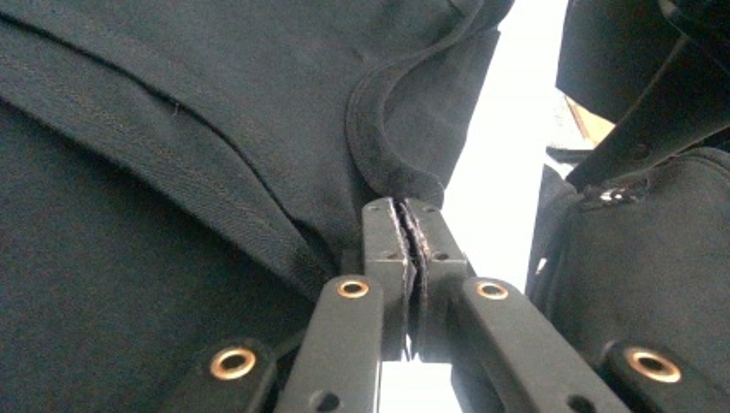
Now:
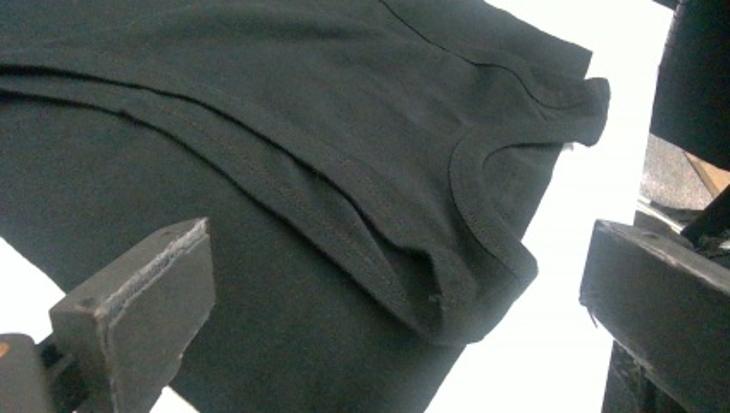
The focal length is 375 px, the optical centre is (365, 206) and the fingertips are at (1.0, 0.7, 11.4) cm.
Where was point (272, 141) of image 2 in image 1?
[108, 62]
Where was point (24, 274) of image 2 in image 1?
out of view
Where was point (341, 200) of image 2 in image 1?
[216, 141]
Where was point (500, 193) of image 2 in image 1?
[414, 161]
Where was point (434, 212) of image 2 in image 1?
[333, 170]
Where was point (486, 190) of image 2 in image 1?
[396, 151]
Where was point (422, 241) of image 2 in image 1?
[319, 209]
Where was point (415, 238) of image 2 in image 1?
[311, 204]
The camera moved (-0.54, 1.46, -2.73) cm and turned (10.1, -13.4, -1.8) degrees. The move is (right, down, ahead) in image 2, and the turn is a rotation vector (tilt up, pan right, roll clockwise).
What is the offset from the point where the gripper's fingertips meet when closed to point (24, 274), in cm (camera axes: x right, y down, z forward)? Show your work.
In image 1: out of view, so can't triangulate
Depth ≈ 13.0 cm
Right of the camera = (x − centre x) × depth / focal length = (24 − 365) × 13.0 / 375 = -11.8 cm
Down from the camera = (y − centre y) × depth / focal length = (274 − 206) × 13.0 / 375 = 2.4 cm
From the fingertips = (right, down, depth) − fingertips = (-11.8, 2.4, 13.0) − (1.0, 0.7, 11.4) = (-12.8, 1.7, 1.6) cm
Is that point where the fingertips would close? no
